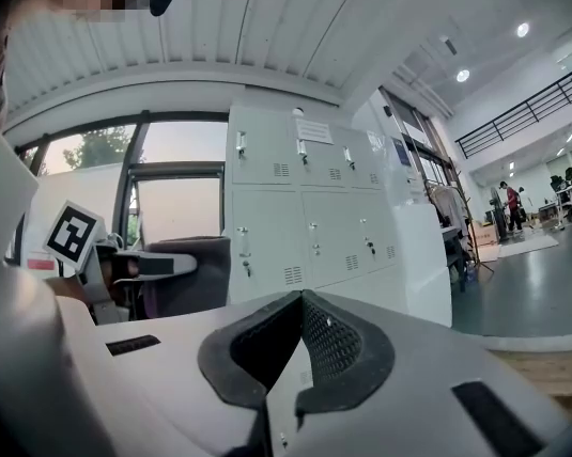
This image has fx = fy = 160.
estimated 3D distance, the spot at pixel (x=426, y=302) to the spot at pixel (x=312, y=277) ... 83.0 cm
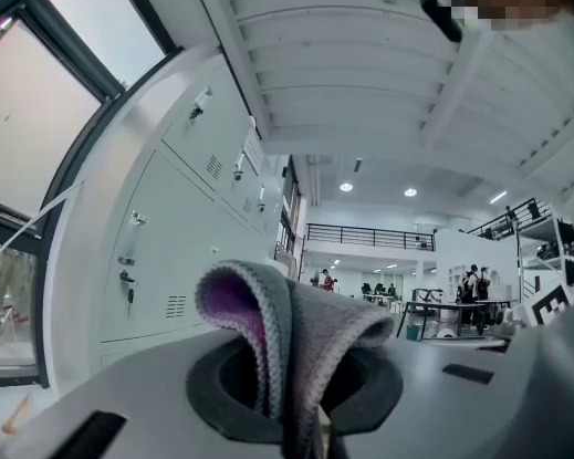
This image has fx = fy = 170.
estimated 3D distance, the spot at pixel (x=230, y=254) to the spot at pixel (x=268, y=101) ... 175.6 cm
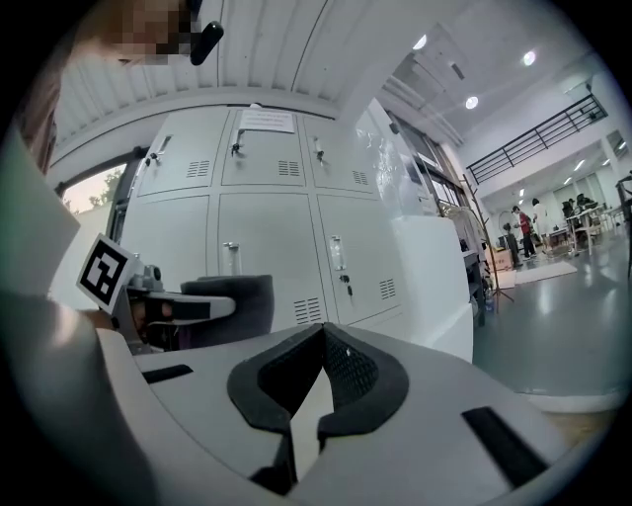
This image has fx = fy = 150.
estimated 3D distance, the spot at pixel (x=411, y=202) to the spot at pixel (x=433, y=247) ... 33.3 cm
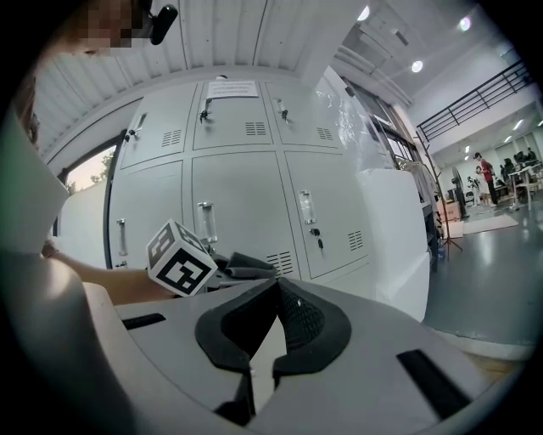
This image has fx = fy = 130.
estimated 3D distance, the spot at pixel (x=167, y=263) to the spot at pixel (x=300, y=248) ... 31.5 cm
